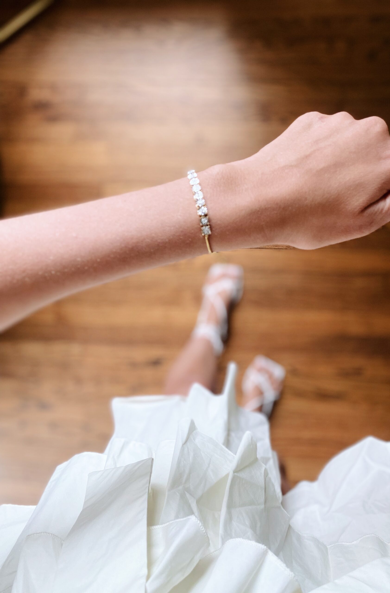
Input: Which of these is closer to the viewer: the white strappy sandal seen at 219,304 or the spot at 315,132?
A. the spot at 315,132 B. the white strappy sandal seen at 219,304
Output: A. the spot at 315,132
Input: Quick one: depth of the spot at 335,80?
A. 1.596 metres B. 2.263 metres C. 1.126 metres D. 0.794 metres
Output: A. 1.596 metres
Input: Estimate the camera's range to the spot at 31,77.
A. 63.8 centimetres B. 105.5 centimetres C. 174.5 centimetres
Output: C. 174.5 centimetres
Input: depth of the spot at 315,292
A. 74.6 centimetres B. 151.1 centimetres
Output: B. 151.1 centimetres
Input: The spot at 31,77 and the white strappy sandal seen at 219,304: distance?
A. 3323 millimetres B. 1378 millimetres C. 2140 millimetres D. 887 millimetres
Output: D. 887 millimetres
